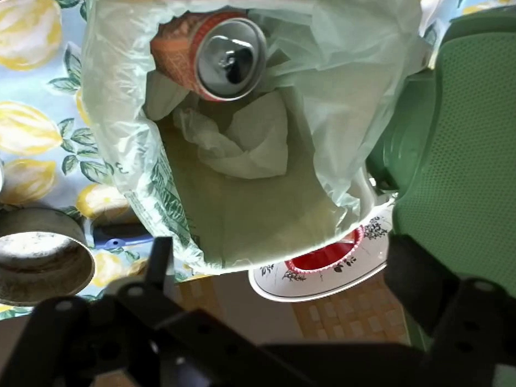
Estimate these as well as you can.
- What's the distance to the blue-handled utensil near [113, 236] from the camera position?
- Approximately 60.1 centimetres.
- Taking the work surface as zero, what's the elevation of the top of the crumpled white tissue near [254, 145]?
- Its top is 13.8 centimetres up.
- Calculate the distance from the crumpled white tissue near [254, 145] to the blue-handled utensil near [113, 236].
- Roughly 28.6 centimetres.
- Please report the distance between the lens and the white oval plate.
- The camera is 77.9 centimetres from the white oval plate.
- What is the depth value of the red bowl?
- Roughly 75.1 centimetres from the viewpoint.
